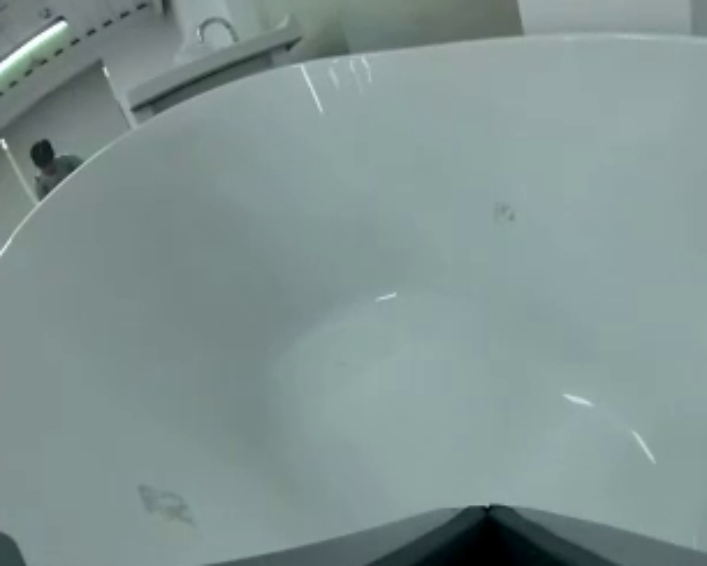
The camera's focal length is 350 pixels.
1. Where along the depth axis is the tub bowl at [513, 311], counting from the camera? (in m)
About 0.467 m.
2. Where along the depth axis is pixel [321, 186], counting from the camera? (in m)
About 0.802 m.
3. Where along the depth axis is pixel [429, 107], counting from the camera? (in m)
About 0.508 m.
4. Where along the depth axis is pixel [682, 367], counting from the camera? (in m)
About 0.231 m.
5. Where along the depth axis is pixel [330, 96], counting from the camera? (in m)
About 0.741 m.
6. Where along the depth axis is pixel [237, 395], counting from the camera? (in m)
About 0.714 m.
